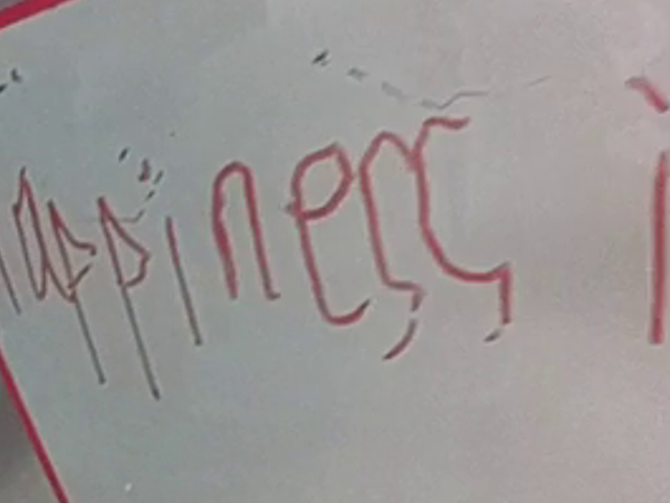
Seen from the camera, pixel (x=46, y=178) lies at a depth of 10.7 inches.
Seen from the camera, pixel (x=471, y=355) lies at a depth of 8.6 inches.
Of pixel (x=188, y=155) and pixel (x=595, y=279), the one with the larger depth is pixel (x=188, y=155).
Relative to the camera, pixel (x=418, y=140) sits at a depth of 7.9 inches.
